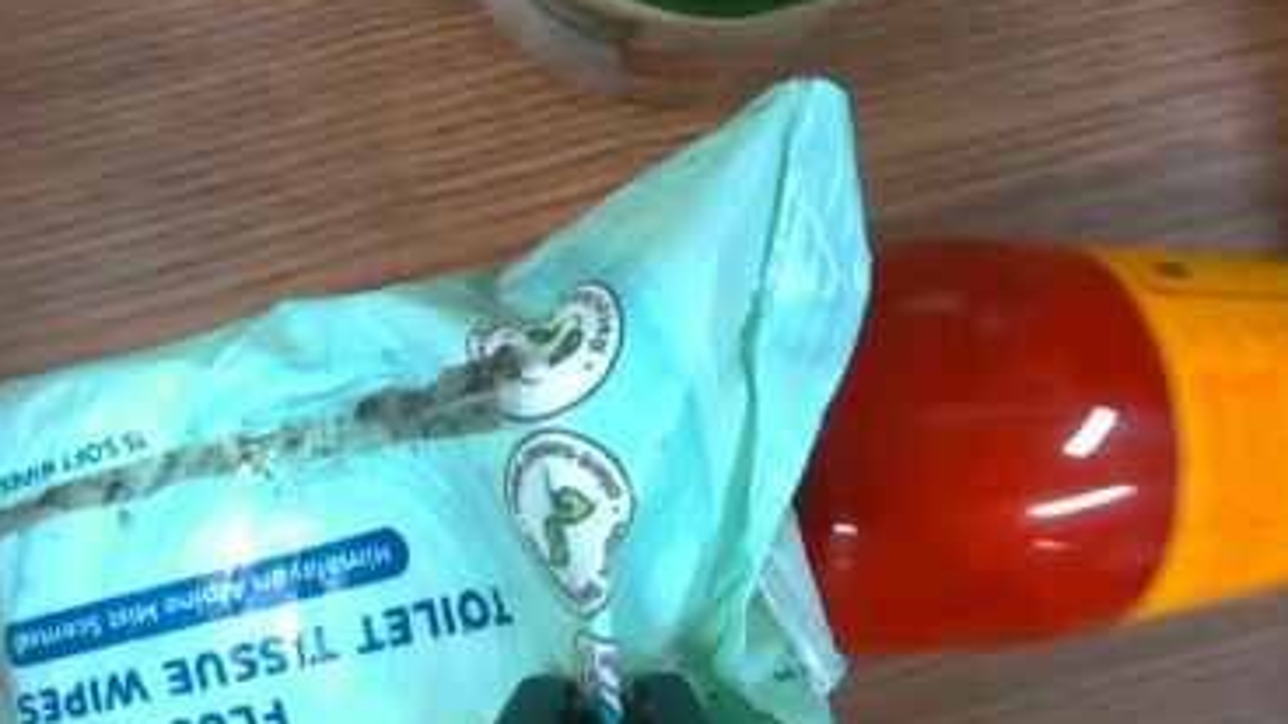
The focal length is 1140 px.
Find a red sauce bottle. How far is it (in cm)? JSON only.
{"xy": [1146, 431], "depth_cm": 14.8}
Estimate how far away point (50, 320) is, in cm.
19.5
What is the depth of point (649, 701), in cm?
8.6
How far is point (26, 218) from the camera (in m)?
0.194
